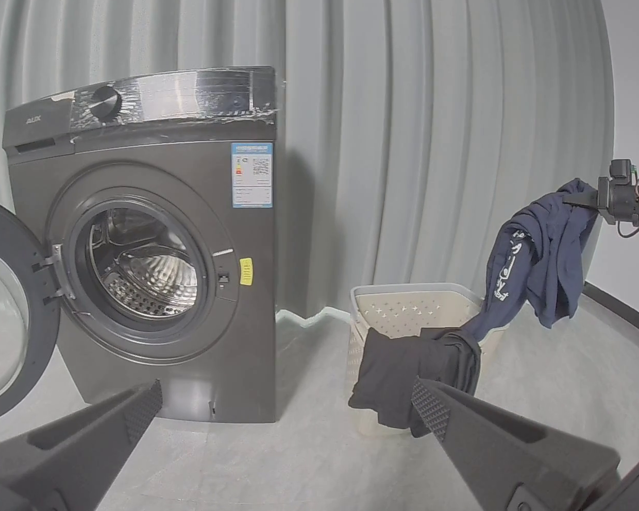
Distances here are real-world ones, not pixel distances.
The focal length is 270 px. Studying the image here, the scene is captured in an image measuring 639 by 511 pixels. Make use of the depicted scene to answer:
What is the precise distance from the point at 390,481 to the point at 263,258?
2.032 feet

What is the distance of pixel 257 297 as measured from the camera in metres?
0.512

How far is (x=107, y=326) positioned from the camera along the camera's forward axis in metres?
0.489

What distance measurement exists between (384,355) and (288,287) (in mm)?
678

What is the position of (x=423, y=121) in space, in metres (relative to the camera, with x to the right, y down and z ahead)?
(0.414, -0.511, 0.954)

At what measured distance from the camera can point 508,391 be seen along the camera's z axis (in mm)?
803

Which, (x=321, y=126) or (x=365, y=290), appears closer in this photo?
(x=365, y=290)

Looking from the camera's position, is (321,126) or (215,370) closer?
(215,370)

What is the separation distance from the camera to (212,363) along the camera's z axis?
1.812 feet

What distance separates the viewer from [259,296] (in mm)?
513

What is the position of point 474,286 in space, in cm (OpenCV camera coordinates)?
(83.3, 16.4, 135.4)

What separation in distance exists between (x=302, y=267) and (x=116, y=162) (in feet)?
2.609

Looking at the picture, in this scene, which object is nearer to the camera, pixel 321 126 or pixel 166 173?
pixel 166 173

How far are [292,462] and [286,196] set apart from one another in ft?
2.885

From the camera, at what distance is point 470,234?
3.972 ft

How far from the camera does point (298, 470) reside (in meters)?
0.553

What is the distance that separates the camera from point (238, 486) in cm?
48.8

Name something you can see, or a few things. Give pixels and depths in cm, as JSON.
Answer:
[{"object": "metal drum", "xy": [144, 261], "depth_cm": 74.6}]
